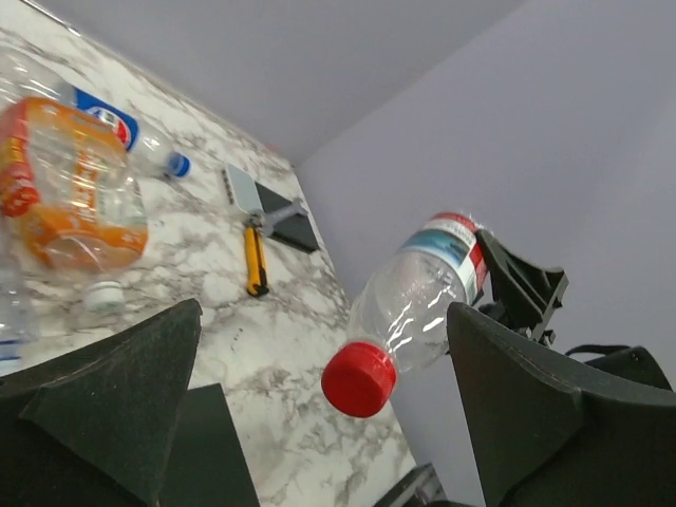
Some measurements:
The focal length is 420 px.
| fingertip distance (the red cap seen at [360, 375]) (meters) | 0.045 |
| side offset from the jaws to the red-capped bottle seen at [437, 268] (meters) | right 0.065 |
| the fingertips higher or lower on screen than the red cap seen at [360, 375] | higher |
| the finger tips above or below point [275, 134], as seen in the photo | below |
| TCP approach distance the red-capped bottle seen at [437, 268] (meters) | 0.075 |
